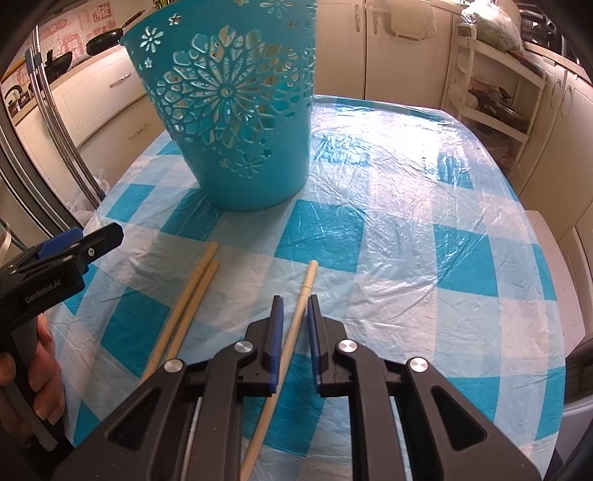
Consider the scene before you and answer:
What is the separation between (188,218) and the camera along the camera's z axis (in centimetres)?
18.1

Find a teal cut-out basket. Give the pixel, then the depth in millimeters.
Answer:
[237, 110], 105 millimeters

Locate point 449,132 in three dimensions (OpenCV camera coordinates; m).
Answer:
(0.207, -0.157, 0.229)

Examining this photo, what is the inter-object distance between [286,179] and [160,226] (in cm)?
12.1

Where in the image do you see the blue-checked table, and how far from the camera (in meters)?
(426, 207), 0.164 meters

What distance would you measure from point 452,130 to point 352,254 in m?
0.263

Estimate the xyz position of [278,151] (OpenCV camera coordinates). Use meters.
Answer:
(-0.012, -0.063, 0.140)

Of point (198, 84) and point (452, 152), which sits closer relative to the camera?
point (198, 84)

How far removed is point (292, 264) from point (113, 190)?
273 mm

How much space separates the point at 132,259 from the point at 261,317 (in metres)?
0.131

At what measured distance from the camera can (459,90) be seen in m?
0.522

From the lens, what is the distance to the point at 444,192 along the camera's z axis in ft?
0.561

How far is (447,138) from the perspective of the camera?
0.724ft

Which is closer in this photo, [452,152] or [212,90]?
[212,90]

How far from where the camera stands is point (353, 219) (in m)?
0.164

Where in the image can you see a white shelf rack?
(502, 57)

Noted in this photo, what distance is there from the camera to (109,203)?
0.213 meters

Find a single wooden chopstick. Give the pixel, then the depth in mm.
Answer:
[305,284], 137 mm

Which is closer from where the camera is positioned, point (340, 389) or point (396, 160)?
point (340, 389)

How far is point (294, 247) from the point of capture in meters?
0.155

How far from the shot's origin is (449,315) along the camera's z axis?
4.47 inches
